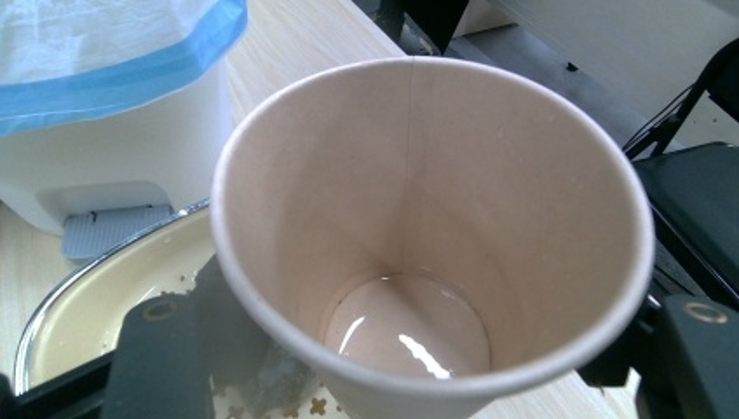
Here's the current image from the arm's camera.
> Point (621, 56) is how far from the camera?
1.276 metres
> What's the distance from my viewpoint to point (157, 86)?
0.163 metres
> Of point (185, 315) and point (506, 264), which lies nearer to the camera?
point (185, 315)
> Looking at this photo, is point (110, 189) or point (248, 199) farther from where the picture was taken?
point (110, 189)
> is point (267, 130) closer than 0.2 metres to the camera
yes
